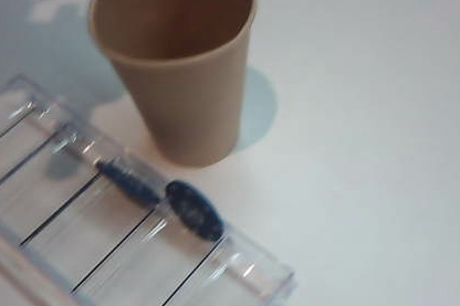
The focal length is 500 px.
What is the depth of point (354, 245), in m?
0.266
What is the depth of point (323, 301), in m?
0.252
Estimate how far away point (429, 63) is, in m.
0.323
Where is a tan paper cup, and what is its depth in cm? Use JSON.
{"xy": [171, 17], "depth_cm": 27.1}
